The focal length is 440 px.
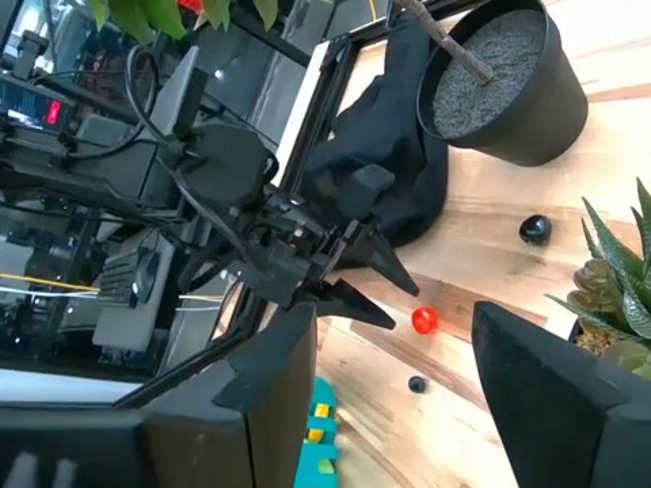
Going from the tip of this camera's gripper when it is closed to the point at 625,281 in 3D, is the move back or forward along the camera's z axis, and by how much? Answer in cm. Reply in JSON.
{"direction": "forward", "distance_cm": 8.0}

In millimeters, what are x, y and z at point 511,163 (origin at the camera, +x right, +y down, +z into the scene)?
(167, -72, 380)

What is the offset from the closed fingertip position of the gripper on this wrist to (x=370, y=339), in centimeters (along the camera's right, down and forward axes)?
(3.2, 8.6, 37.3)

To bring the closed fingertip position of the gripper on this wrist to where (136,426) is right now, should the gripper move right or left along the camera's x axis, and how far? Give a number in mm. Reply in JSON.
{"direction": "left", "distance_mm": 34}

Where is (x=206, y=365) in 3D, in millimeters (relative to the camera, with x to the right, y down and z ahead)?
(-177, 183, 673)

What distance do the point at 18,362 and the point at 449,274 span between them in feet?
12.374

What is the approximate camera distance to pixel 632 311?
0.575 feet

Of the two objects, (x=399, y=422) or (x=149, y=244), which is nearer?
(x=399, y=422)

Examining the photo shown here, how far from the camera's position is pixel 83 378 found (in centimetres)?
333.1

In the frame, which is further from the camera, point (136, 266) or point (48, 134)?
point (136, 266)

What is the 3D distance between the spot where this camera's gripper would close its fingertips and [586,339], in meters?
0.190

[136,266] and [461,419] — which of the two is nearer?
[461,419]

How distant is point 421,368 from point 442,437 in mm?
65

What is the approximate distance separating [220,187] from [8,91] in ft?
3.368

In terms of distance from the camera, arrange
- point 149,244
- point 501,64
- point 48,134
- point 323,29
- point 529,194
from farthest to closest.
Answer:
point 323,29 → point 149,244 → point 48,134 → point 529,194 → point 501,64

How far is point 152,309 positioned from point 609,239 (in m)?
1.013

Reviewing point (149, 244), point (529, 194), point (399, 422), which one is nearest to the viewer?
point (529, 194)

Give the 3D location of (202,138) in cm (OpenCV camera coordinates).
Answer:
(-9.5, -8.2, 35.0)

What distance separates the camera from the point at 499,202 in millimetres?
393

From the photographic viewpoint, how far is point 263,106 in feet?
11.862

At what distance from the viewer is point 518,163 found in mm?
372

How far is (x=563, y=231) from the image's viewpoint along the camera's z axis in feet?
1.094

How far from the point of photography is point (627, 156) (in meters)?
0.309

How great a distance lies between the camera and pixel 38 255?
3305 mm

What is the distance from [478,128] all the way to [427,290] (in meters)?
0.181

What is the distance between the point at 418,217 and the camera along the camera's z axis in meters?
0.451

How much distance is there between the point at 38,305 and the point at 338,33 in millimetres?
2960
